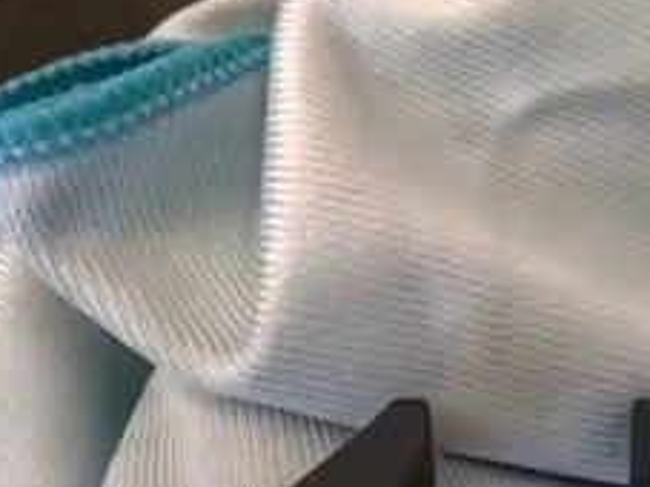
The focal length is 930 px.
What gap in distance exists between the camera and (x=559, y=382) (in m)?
0.106

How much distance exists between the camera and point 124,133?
0.376 ft

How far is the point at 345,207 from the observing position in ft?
0.344

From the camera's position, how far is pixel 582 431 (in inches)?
4.22

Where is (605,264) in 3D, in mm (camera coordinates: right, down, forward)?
(35, 3, 112)

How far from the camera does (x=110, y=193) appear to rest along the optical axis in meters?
0.116

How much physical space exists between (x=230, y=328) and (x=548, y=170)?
0.043 m

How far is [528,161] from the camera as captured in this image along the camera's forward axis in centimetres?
11.2

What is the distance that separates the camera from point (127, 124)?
11.4 centimetres

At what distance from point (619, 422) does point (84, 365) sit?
7.7 centimetres

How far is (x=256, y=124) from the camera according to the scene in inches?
4.76

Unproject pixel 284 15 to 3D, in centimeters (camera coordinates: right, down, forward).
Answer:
(-0.4, -2.7, 11.4)

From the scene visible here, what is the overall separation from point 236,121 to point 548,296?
45 millimetres

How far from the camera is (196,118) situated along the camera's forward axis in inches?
4.66

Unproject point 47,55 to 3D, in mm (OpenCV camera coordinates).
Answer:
(-48, -33, 171)

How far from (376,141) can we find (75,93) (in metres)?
0.036

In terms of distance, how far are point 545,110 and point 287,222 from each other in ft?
0.113
